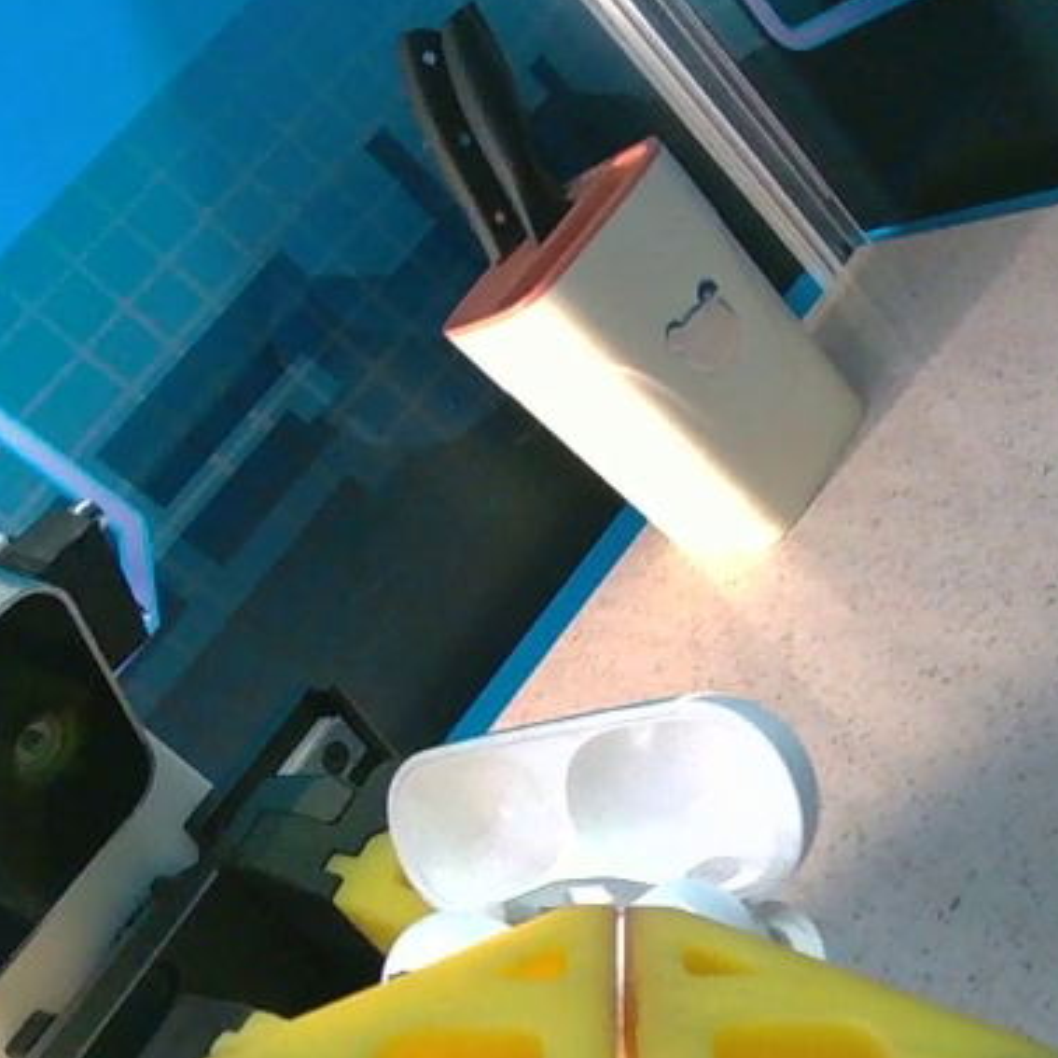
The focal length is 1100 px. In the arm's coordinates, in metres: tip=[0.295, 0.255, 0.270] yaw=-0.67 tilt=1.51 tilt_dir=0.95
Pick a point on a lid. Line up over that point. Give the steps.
Lid: pixel (687, 787)
Where the gripper would land: below the picture
Offset right in the picture: about 0.003 m
Offset up in the picture: about 0.023 m
Picture right, in the arm's axes = (cos(yaw), sin(yaw)) = (cos(-0.67), sin(-0.67)) = (0.784, -0.621)
Picture up, in the arm's axes = (-sin(yaw), cos(yaw)) = (0.621, 0.784)
Move = offset right * picture right + offset up * picture up = 0.003 * (0.784, -0.621) + 0.023 * (0.621, 0.784) = (0.017, 0.016) m
Goal = tip + move = (0.295, 0.255) + (0.017, 0.016) = (0.312, 0.271) m
Distance to move = sqrt(0.017^2 + 0.016^2) = 0.023 m
Already lined up (within 0.02 m)? 0.023 >= 0.02, so no
